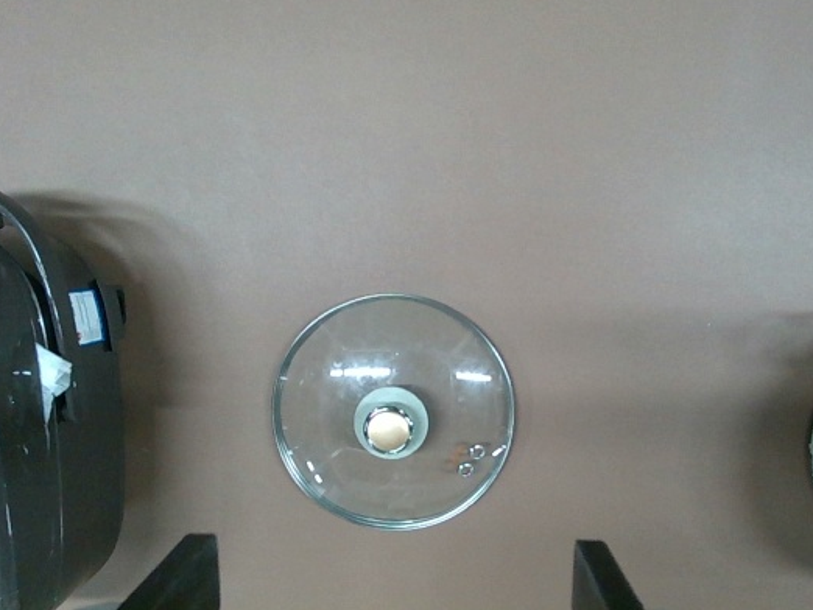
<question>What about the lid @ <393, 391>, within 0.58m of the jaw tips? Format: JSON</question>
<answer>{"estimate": true}</answer>
